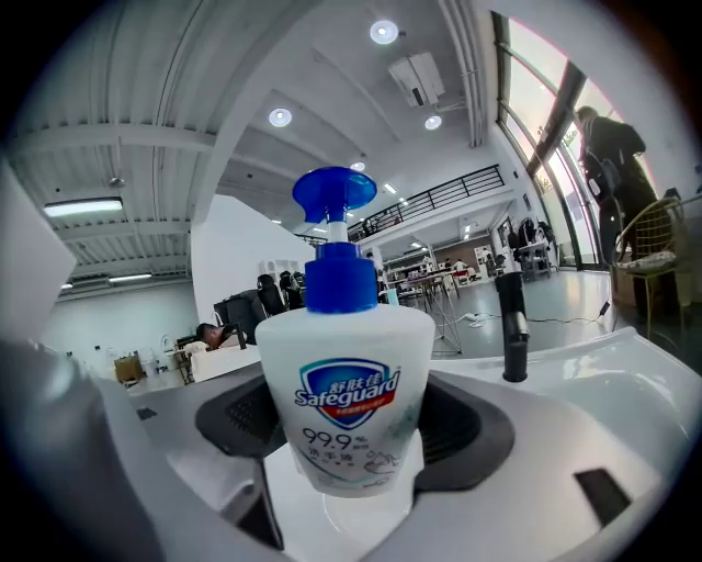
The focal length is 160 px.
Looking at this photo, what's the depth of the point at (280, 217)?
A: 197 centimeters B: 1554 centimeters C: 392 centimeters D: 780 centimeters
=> D
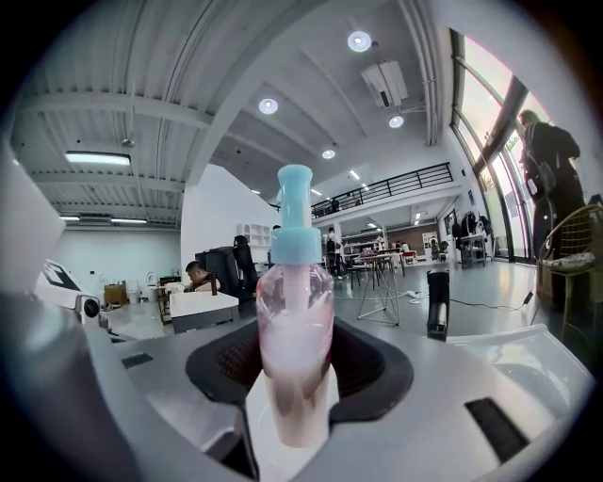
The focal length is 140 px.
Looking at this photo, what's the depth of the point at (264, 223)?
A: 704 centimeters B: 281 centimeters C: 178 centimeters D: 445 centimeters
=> D
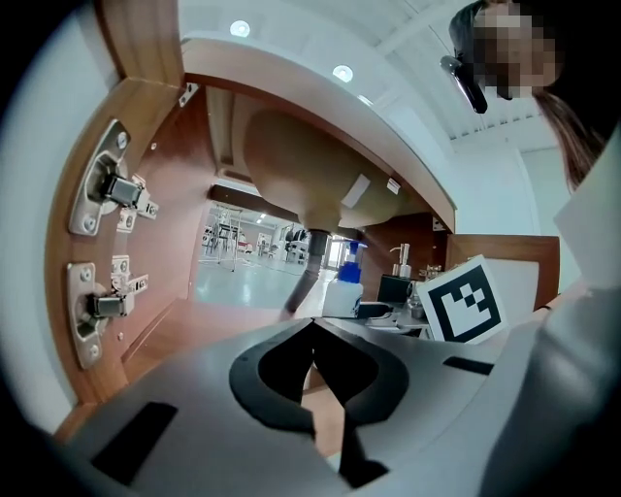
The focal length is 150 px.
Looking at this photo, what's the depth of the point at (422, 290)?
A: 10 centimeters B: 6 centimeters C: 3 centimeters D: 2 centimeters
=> A
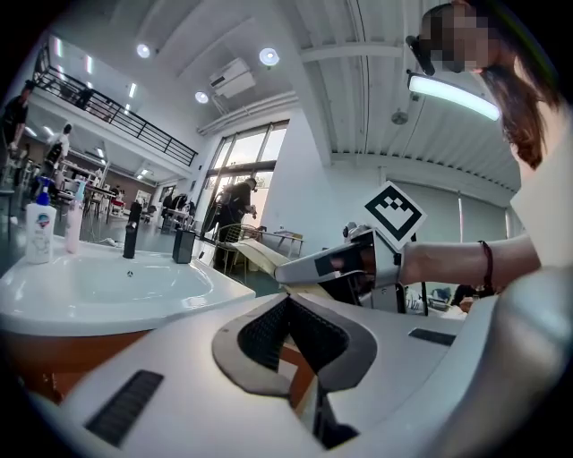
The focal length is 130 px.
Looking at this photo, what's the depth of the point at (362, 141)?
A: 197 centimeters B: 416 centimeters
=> A
